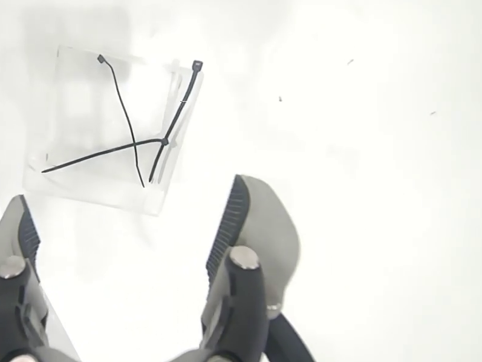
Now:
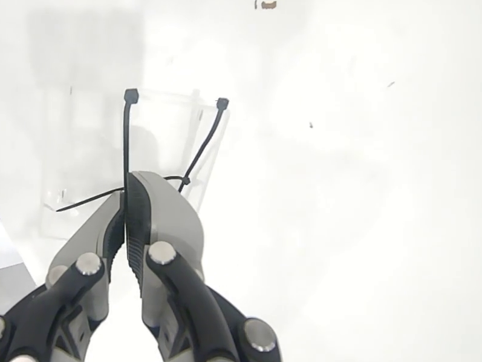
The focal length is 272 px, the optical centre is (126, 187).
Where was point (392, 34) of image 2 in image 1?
[351, 15]
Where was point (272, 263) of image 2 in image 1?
hidden
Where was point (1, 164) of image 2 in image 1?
out of view
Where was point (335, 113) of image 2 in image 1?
[301, 88]
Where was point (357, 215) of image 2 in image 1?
[320, 185]
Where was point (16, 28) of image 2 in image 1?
out of view
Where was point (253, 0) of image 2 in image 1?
out of view
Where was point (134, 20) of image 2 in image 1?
out of view
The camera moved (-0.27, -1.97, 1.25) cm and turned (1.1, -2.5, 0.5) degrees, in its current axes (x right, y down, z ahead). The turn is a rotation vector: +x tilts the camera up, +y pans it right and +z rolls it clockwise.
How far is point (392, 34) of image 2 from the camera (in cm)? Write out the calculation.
In image 1: (351, 15)
Lens distortion: small
With the camera's turn undone = (351, 15) rotated by (-1.1, 2.5, -0.5) degrees = (367, 14)
Disparity in x = 367 - 392 = -25 px
Pixels from centre = 367 - 126 = 241 px
Depth = (focal length * move right - pixels from centre * move ahead) / disparity = (272 * (-0.27) - 241 * 1.25) / (-25) = (-73.44 - 301.25) / (-25) = -374.69 / (-25) = 15.0 cm
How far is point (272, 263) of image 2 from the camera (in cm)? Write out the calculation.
In image 1: hidden, so can't triangulate
Depth ≈ 21.6 cm
